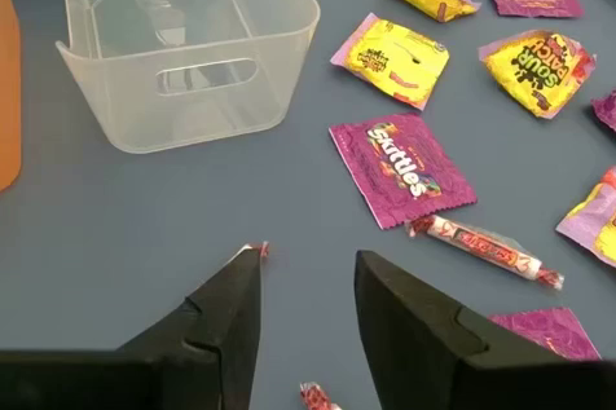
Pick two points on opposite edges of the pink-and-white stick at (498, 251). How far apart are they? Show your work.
True size ≈ 8.7 cm
Edge pixels: (415, 221), (562, 275)
Size in pixels = √((562 - 415)² + (275 - 221)²) = 157 px
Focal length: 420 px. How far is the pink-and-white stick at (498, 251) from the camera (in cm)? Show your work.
Depth = focal length · true size / size in pixels = 420 · 8.7 / 157 = 23.3 cm
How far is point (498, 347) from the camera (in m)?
0.06
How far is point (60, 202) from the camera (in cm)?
24.5
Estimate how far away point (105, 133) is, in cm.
26.2
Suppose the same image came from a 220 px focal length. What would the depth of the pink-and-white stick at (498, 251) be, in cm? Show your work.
Depth = focal length · true size / size in pixels = 220 · 8.7 / 157 = 12.2 cm
